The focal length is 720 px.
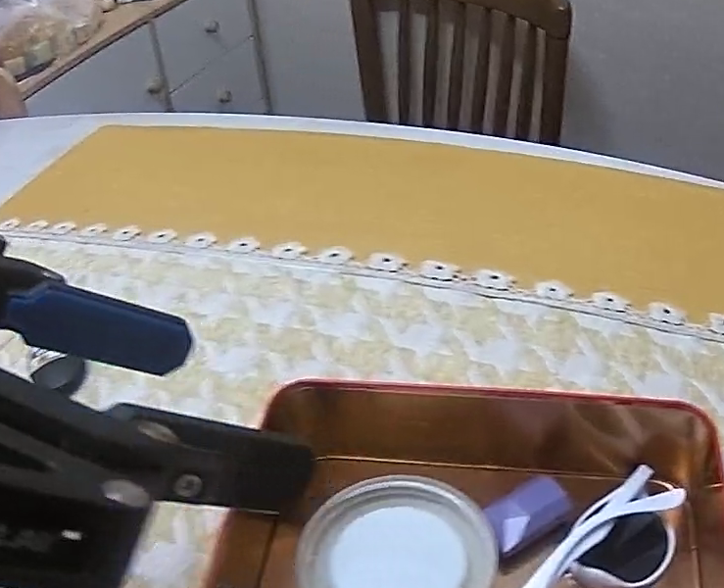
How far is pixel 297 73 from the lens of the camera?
138.3cm

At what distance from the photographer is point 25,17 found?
846 mm

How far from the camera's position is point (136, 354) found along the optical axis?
0.634 feet

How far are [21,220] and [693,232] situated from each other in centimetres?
54.0

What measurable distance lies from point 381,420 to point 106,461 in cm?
20.2

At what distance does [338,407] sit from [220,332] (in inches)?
5.82

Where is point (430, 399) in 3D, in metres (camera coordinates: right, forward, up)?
(0.028, 0.296, -0.043)

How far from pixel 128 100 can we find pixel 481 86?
1.839 feet

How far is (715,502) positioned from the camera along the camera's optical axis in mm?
246

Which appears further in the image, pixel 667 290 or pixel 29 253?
pixel 29 253

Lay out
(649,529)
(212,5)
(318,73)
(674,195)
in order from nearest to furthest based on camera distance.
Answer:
(649,529) < (674,195) < (212,5) < (318,73)

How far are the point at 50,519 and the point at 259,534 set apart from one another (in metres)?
0.200

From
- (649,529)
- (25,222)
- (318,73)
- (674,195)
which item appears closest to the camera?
(649,529)

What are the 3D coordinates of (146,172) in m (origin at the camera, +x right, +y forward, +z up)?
(-0.189, 0.620, 0.111)

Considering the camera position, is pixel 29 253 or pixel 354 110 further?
pixel 354 110

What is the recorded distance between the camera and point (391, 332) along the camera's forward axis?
416 mm

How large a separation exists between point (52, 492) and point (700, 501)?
0.255m

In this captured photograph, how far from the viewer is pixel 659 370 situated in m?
0.370

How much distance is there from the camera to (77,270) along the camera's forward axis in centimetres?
51.2

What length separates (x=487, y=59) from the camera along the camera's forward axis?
3.764ft

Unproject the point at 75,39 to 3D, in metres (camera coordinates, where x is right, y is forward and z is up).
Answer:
(-0.403, 0.934, 0.370)

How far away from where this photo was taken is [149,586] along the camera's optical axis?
30.0 cm

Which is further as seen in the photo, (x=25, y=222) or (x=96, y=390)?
(x=25, y=222)
